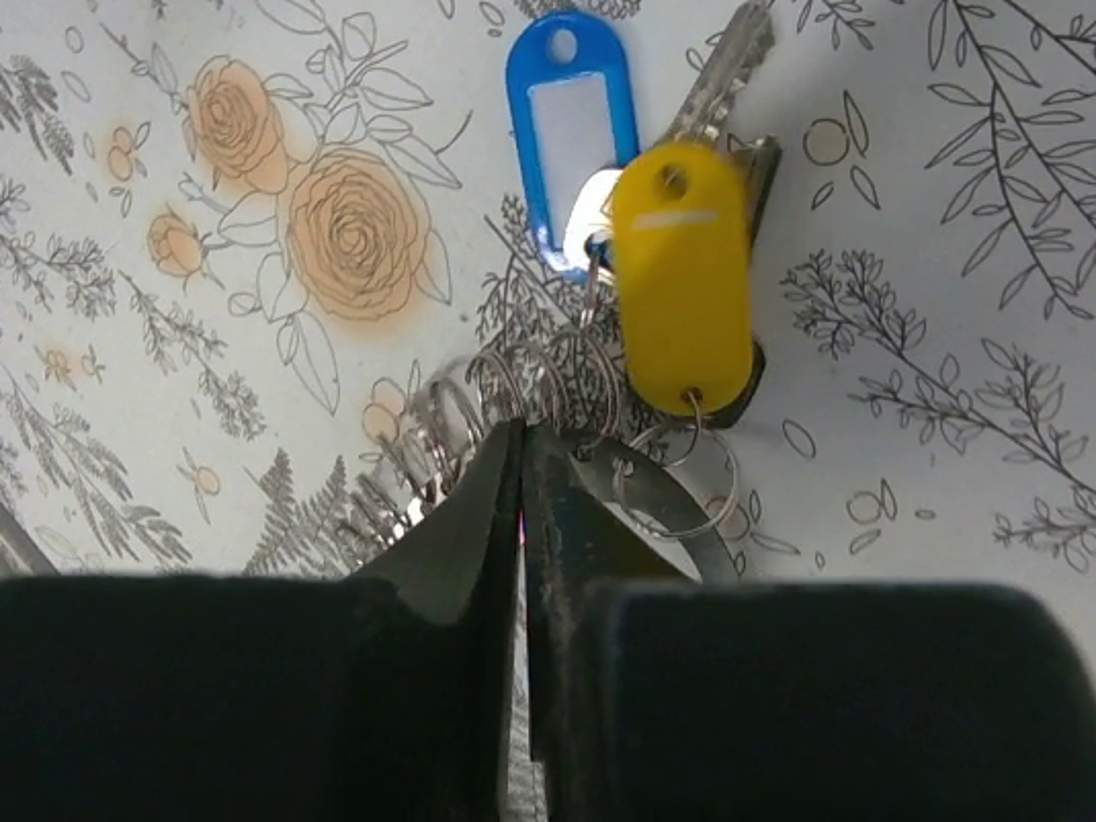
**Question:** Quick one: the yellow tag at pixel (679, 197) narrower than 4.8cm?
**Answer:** yes

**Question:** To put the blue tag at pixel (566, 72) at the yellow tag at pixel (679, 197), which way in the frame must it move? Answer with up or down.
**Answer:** down

